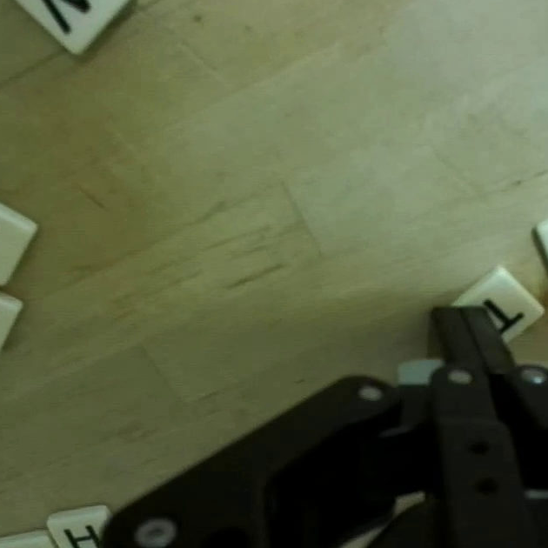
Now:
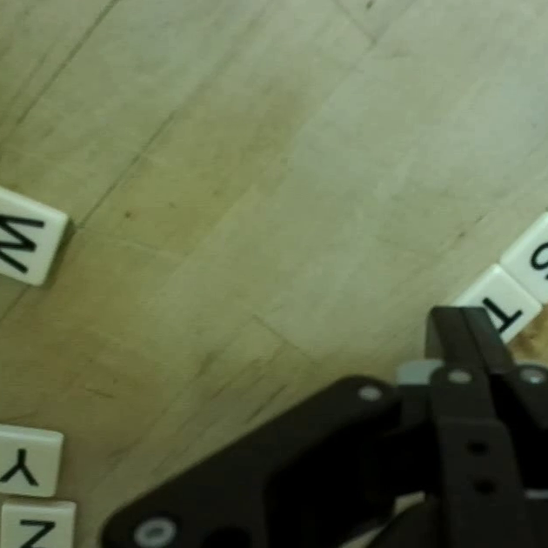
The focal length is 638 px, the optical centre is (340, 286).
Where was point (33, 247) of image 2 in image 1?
[87, 7]
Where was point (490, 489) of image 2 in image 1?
on the gripper
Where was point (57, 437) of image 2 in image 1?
[31, 225]
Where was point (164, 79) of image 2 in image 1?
out of view
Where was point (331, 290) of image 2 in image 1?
[369, 185]
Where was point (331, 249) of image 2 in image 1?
[388, 143]
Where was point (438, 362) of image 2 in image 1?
on the gripper
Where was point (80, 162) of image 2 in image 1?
out of view
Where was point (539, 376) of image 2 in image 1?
on the gripper
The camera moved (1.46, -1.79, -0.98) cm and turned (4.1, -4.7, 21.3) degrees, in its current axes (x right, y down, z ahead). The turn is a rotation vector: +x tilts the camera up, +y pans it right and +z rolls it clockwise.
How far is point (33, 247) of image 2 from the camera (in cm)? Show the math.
Match in image 1: (87, 7)
Lens distortion: small
Corrected for the turn = (87, 7) rotated by (-4.1, 4.7, -21.3) degrees = (79, 161)
Disparity in y = 161 - 247 = -86 px
Pixels from centre = 161 - 286 = -125 px
Depth = (focal length * move down - pixels from centre * move ahead) / disparity = (638 * (-1.79) - (-125) * (-0.98)) / (-86) = (-1142.02 - 122.5) / (-86) = -1264.52 / (-86) = 14.7 cm
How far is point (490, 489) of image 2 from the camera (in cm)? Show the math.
Match in image 1: it moves with the camera, so can't triangulate
Depth ~ 8.8 cm
